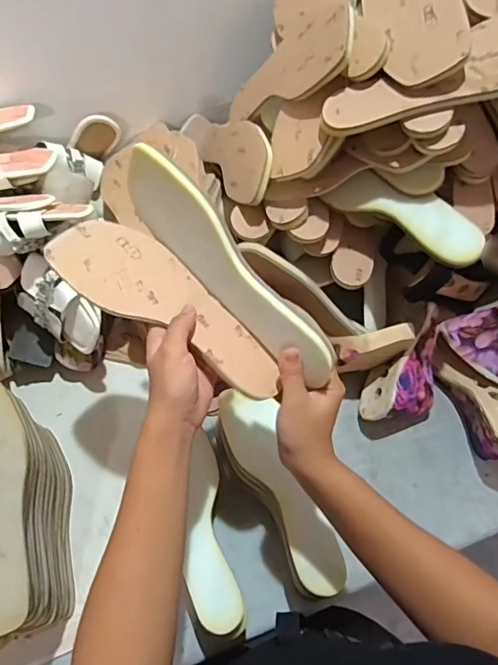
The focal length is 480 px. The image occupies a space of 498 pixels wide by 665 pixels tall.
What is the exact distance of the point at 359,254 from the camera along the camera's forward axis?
0.634 m

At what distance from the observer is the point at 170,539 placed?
36.6cm

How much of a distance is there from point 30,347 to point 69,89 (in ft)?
1.155

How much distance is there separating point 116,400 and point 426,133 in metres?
0.485

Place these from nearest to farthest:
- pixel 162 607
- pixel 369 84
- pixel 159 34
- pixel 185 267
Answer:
pixel 162 607
pixel 185 267
pixel 369 84
pixel 159 34

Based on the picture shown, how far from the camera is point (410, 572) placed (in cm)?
36.7

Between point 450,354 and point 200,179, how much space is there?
1.387 ft

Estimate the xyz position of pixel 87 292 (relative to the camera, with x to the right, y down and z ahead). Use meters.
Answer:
(-0.137, -0.033, 0.414)

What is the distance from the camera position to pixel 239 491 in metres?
0.603

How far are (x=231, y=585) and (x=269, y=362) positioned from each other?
0.818 ft

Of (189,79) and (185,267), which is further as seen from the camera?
(189,79)

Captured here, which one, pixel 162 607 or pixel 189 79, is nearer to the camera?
pixel 162 607

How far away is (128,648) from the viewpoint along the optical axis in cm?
30.7

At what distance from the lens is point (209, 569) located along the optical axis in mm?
489

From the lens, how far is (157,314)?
42.2cm

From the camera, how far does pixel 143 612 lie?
0.327 meters

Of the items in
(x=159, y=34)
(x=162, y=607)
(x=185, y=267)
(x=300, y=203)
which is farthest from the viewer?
(x=159, y=34)

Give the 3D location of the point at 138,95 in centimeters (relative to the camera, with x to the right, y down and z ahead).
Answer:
(-15.8, -33.2, 72.7)

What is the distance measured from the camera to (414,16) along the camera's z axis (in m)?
0.518

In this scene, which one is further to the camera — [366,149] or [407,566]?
[366,149]

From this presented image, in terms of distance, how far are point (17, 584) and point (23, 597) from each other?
0.012 metres

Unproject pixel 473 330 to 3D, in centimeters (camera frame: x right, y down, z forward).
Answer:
(29.4, 0.0, 65.0)

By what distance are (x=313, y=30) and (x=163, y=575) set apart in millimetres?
559
